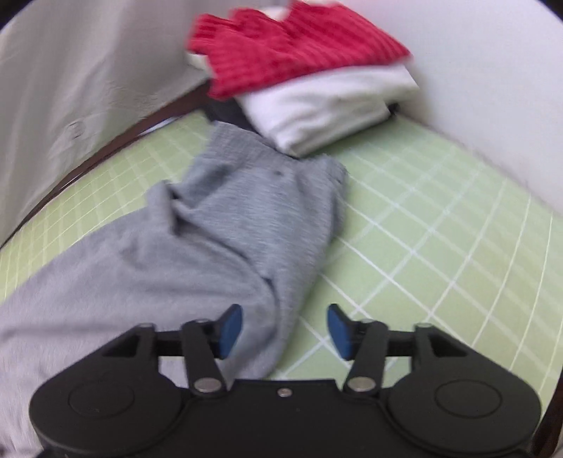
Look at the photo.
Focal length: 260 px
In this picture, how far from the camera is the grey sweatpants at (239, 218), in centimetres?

about 19.6 cm

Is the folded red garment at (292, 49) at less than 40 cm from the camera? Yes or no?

yes

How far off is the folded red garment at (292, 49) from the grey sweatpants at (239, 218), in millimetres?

about 200 mm

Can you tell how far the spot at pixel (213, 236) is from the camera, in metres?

about 0.194 m

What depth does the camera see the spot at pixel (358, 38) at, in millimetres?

about 225 mm

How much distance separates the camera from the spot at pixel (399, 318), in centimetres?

about 16.0 cm

